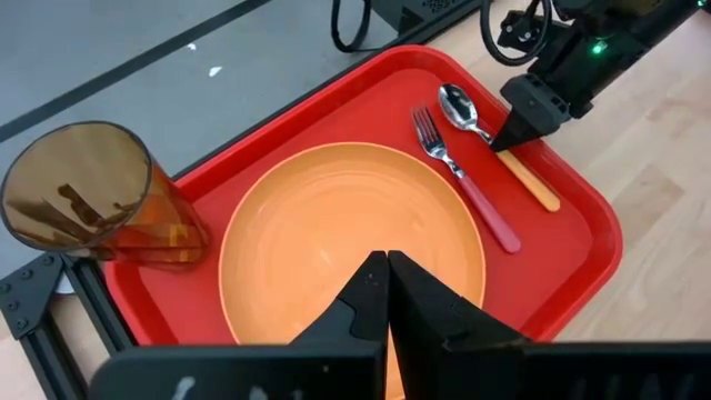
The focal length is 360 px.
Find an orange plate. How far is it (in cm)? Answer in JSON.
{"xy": [349, 199], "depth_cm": 38.1}
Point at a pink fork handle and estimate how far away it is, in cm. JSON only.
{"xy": [502, 231], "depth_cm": 38.1}
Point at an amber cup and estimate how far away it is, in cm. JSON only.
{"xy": [94, 205], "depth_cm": 27.5}
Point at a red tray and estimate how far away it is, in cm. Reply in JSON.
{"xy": [544, 281], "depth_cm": 37.0}
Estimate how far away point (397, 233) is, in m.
0.38
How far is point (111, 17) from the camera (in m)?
1.62
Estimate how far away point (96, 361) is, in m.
0.33
